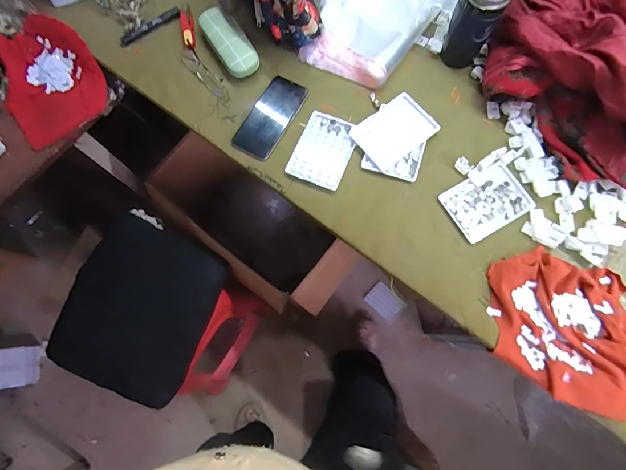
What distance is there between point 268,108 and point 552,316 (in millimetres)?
575

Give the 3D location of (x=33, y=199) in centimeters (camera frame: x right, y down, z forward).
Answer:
(-103.2, -13.2, 129.2)

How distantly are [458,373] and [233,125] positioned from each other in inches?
44.53

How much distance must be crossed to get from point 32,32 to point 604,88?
3.356 ft

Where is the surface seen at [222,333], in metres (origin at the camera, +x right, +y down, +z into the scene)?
(-0.283, 0.308, 1.087)

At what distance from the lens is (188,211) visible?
3.339 ft

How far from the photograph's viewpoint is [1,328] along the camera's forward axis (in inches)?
50.98

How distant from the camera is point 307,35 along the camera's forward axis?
644 millimetres

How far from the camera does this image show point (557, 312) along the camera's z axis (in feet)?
1.74

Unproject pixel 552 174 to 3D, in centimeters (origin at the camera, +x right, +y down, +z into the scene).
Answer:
(40.4, -10.2, 58.9)

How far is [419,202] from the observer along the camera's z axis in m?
0.59

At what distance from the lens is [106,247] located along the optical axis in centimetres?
84.1

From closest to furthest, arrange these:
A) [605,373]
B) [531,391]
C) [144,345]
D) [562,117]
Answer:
[605,373] < [562,117] < [144,345] < [531,391]

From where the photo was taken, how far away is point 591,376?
0.50 metres

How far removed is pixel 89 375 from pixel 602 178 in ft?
3.58

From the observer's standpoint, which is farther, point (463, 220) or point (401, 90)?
point (401, 90)

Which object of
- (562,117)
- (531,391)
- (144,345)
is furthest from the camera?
(531,391)

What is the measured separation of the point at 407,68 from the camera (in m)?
0.65

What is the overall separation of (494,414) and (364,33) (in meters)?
1.23

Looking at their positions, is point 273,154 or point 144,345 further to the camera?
point 144,345

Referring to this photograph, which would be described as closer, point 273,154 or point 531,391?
point 273,154

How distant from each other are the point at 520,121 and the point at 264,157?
44.8 centimetres

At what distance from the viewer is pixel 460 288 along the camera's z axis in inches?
21.56
